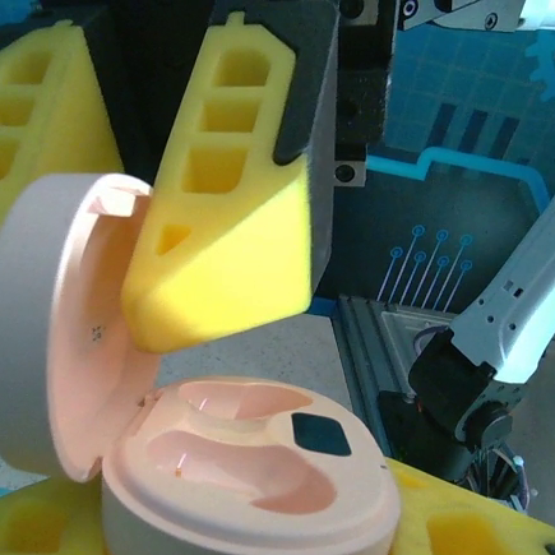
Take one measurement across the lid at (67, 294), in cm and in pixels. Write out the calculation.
Physical span: about 4.0 cm
Edge pixels: (67, 175), (67, 475)
Span in pixels = 475 - 175 = 300 px
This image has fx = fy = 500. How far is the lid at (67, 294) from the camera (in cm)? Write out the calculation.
Distance = focal length * physical span / span in pixels = 500 * 4.0 / 300 = 6.7 cm
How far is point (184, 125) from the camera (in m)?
0.09
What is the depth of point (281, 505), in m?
0.07
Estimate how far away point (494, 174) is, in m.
0.66
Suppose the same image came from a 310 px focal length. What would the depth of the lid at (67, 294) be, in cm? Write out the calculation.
Distance = focal length * physical span / span in pixels = 310 * 4.0 / 300 = 4.1 cm
